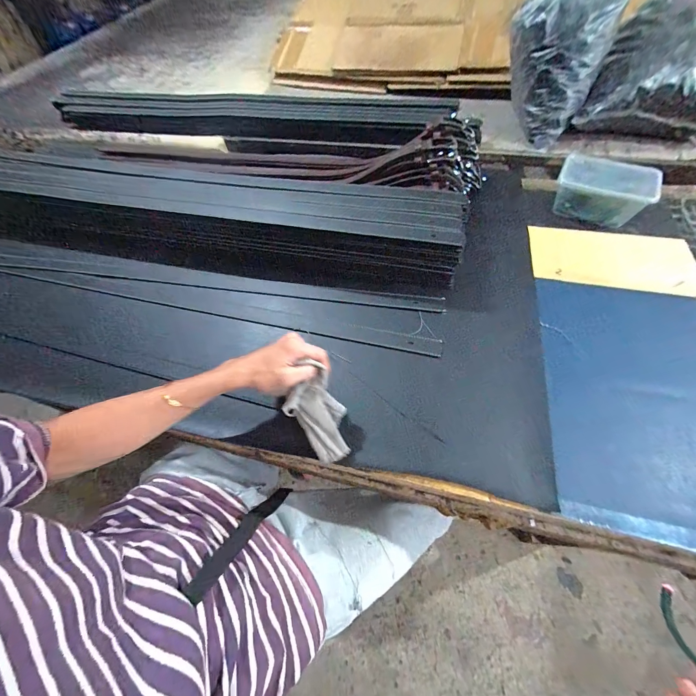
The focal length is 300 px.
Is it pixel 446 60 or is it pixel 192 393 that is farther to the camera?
pixel 446 60

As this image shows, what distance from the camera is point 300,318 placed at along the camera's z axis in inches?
21.57

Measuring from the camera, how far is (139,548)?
35.6cm

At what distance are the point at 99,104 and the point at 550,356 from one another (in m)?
1.55

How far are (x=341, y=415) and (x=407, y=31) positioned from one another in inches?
50.94

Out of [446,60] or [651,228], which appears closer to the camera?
[651,228]

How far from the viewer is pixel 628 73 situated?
2.184 ft

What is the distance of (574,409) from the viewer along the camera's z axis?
433 millimetres

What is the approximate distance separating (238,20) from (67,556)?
2770mm

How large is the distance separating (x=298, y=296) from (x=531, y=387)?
0.42 meters

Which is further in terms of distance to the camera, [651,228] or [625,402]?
[651,228]

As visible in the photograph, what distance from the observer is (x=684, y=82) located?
0.63 m

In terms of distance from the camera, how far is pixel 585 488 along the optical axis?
0.38m

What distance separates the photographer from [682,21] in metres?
0.63

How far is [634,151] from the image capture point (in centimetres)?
71.7

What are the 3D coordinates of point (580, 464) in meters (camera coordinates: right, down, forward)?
(0.304, 0.153, 0.393)

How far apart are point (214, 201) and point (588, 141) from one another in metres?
0.91

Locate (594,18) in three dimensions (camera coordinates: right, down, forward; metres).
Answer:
(0.500, -0.669, 0.608)

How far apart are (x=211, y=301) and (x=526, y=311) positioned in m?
0.58

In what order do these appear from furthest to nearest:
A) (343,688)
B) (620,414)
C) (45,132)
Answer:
(45,132) > (343,688) > (620,414)

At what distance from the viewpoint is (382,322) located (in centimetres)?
52.9

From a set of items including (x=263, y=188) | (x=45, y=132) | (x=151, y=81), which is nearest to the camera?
(x=263, y=188)

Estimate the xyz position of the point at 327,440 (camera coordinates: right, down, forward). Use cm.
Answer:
(-2.9, 12.8, 41.7)
